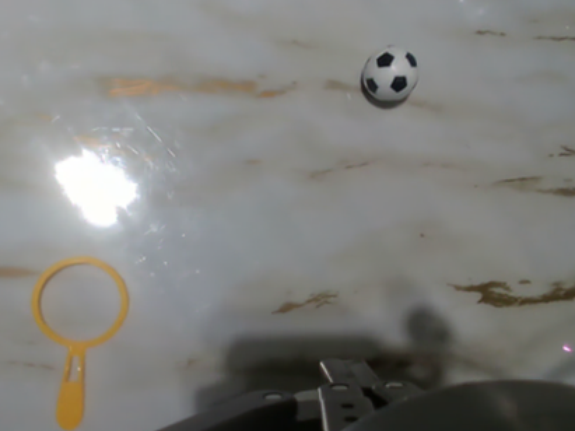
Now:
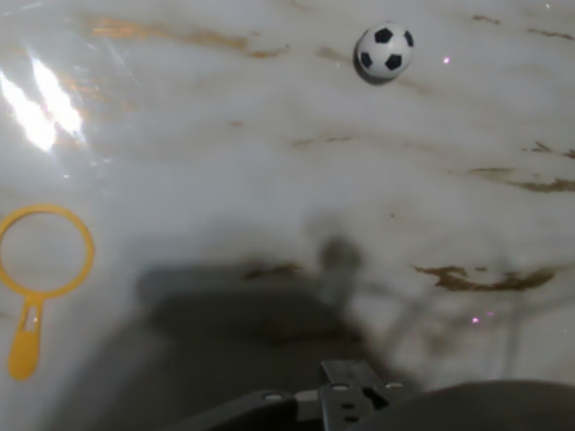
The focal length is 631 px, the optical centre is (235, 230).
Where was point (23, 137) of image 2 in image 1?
[55, 197]
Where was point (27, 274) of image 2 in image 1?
[67, 326]
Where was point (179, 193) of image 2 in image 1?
[205, 234]
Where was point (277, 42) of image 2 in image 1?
[285, 81]
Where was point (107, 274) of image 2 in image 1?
[142, 320]
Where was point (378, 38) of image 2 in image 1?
[380, 63]
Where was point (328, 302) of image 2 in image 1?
[366, 329]
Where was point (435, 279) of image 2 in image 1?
[477, 296]
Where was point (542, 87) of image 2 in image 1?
[559, 92]
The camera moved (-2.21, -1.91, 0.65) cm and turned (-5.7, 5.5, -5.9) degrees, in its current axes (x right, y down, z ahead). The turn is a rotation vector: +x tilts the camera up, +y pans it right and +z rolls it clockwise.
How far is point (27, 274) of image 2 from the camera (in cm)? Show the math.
In image 1: (67, 326)
Lens distortion: small
With the camera's turn undone = (67, 326) rotated by (5.7, -5.5, 5.9) degrees = (-4, 243)
Shift in x = -4 - 27 = -31 px
Pixels from centre = -4 - 235 = -239 px
Depth = (focal length * move right - pixels from centre * move ahead) / shift = (631 * (-2.21) - (-239) * 0.65) / (-31) = (-1394.51 - (-155.35)) / (-31) = -1239.16 / (-31) = 40.0 cm
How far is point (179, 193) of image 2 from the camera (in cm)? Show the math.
In image 1: (205, 234)
Lens distortion: small
With the camera's turn undone = (205, 234) rotated by (5.7, -5.5, 5.9) degrees = (147, 165)
Shift in x = 147 - 179 = -32 px
Pixels from centre = 147 - 235 = -88 px
Depth = (focal length * move right - pixels from centre * move ahead) / shift = (631 * (-2.21) - (-88) * 0.65) / (-32) = (-1394.51 - (-57.2)) / (-32) = -1337.31 / (-32) = 41.8 cm
